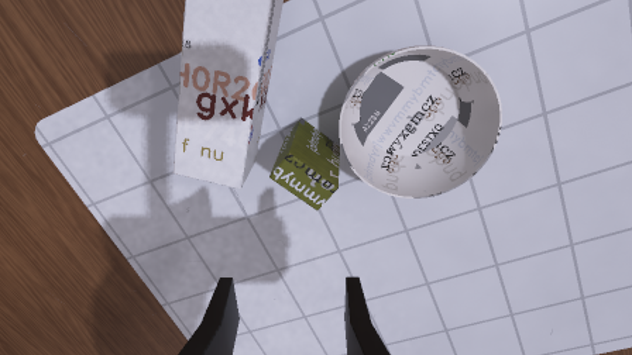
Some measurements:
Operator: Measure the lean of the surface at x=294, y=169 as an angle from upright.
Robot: 89°
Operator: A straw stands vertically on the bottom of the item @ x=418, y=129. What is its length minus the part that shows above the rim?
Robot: 36 millimetres
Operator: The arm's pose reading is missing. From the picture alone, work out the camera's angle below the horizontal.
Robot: 63°
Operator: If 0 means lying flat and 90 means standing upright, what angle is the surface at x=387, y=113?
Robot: 0°
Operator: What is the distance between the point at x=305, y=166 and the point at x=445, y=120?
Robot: 103 millimetres
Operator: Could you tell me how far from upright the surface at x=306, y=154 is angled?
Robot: 0°
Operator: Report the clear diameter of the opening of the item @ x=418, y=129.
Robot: 85 millimetres
